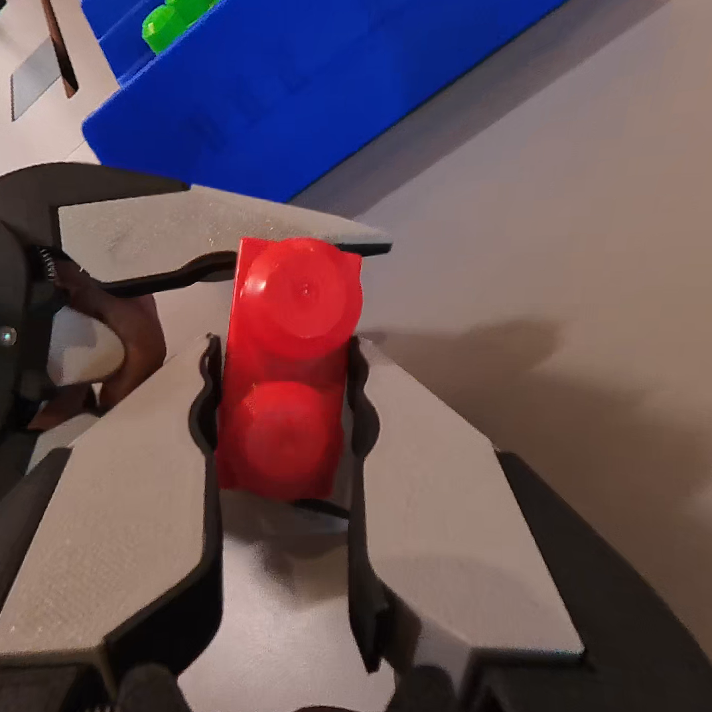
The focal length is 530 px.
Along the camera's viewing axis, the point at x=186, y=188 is 158 millimetres out.
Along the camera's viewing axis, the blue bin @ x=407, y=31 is 269 millimetres out.
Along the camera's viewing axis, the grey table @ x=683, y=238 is 199 millimetres out.
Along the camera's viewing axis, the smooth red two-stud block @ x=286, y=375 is 121 millimetres out.
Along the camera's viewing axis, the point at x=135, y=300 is 194 millimetres out.
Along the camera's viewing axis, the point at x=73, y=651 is 56 millimetres out.
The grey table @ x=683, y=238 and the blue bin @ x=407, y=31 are 158 millimetres apart.
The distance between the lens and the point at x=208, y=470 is 85 millimetres.
